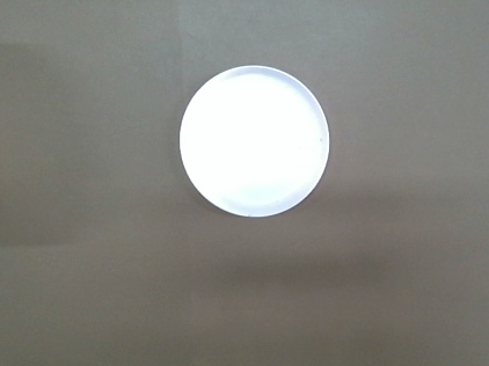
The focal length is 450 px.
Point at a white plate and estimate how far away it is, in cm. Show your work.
Pixel: (253, 131)
Endpoints: (254, 66), (254, 216)
Apparent size = 216 − 66 = 150 px
True size ≈ 18.4 cm
Distance = focal length × true size / apparent size = 450 × 18.4 / 150 = 55.2 cm
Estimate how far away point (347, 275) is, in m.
0.628
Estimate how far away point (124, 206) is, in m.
0.603
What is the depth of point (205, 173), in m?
0.581
